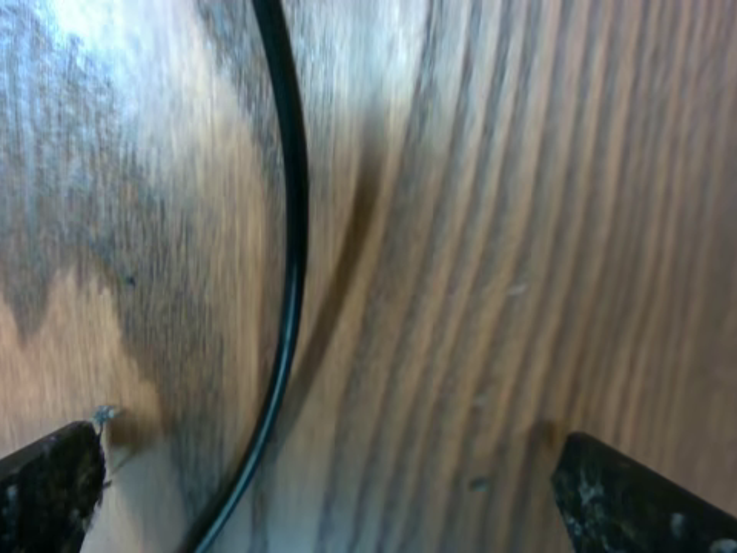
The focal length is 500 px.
Seen from the camera, of the point at (56, 169) and the point at (435, 515) the further one is the point at (435, 515).
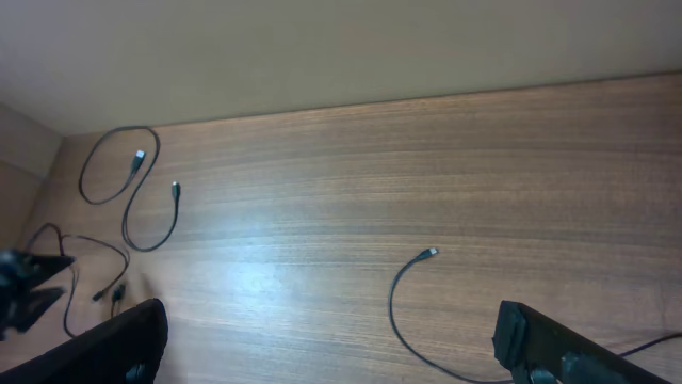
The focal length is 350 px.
Seen from the camera, of the point at (76, 364) and the point at (374, 43) the further one is the point at (374, 43).
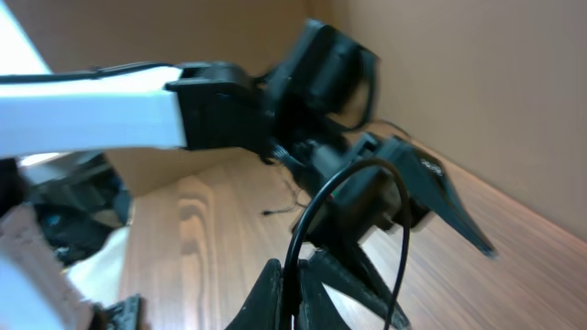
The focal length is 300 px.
Seen from the camera, of the point at (116, 75) and the point at (428, 126) the further one is the point at (428, 126).
